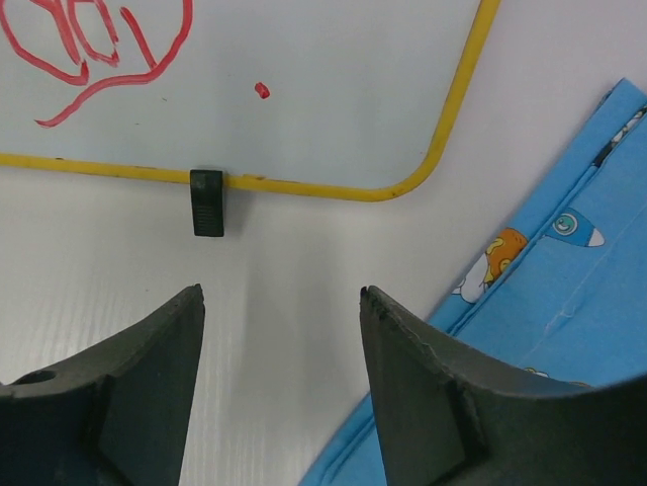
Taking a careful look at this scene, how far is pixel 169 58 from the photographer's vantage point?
0.478ft

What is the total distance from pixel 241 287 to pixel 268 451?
73mm

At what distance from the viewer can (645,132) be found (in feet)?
0.790

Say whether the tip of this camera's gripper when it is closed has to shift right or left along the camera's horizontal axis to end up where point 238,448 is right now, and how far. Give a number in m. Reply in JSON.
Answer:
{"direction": "left", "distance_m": 0.023}

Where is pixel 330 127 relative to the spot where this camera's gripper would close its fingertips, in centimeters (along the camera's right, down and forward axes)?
(1.7, -6.1, 1.7)

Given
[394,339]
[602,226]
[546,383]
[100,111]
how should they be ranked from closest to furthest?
[546,383] < [394,339] < [100,111] < [602,226]

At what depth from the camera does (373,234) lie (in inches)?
8.50

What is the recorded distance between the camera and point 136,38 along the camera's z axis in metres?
0.141

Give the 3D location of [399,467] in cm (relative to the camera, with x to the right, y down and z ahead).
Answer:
(1.7, 5.0, 9.8)

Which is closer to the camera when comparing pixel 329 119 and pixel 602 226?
pixel 329 119

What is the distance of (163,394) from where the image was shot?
95mm

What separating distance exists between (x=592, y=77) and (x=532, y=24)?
0.146 feet

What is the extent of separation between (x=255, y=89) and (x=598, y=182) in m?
0.181

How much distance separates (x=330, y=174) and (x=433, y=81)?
51 millimetres

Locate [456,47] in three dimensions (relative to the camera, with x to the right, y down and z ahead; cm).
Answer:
(4.4, -6.5, 14.9)

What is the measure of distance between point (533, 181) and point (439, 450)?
0.642 ft

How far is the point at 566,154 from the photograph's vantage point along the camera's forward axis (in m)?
0.237

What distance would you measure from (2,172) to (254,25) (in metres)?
0.143

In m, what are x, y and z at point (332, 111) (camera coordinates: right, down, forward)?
(0.003, -0.048, 0.162)

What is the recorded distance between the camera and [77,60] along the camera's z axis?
144 mm

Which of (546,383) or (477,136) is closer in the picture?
(546,383)

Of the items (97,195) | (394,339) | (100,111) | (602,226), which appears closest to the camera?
(394,339)

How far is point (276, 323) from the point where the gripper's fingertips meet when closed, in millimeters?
55

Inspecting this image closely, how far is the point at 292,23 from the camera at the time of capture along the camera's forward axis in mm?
141

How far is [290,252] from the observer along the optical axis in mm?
207

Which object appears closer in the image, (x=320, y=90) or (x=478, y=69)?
(x=320, y=90)

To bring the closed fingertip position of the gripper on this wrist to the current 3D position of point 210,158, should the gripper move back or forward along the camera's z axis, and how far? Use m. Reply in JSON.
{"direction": "forward", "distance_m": 0.022}
